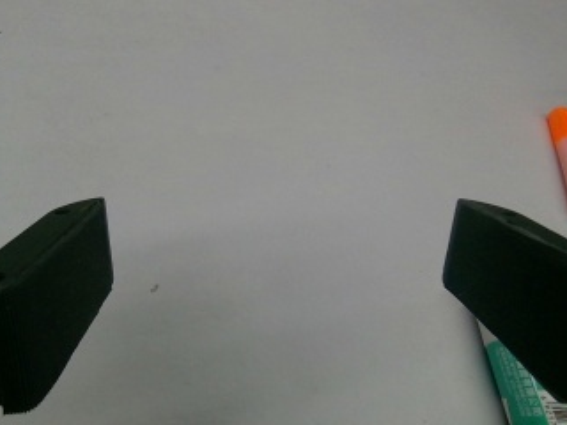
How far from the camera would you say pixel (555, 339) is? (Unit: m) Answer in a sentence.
Seen from the camera, pixel (555, 339) lies at a depth of 0.076m.
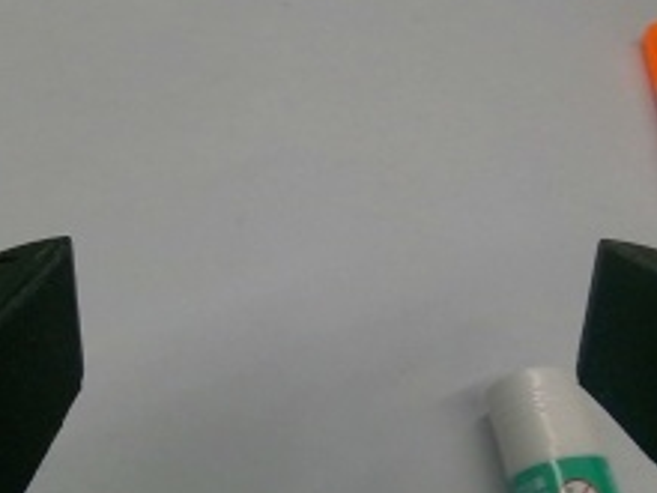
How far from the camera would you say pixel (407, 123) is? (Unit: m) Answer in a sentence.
Seen from the camera, pixel (407, 123) lies at a depth of 0.268m.
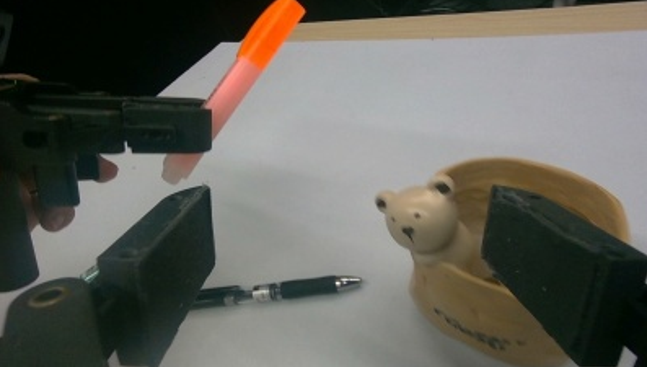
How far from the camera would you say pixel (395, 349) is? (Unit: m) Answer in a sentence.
Seen from the camera, pixel (395, 349) lies at a depth of 0.196m.
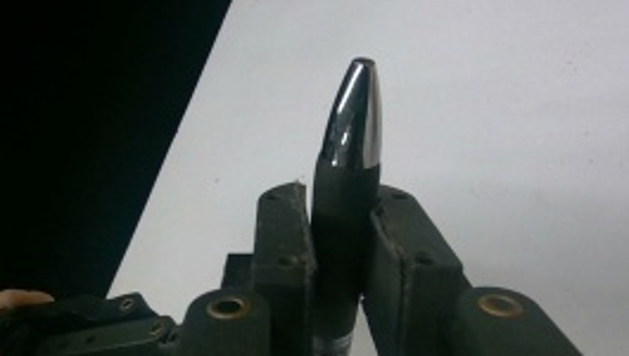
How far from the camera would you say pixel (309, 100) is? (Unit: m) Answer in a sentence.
Seen from the camera, pixel (309, 100) lies at a depth of 0.353m.
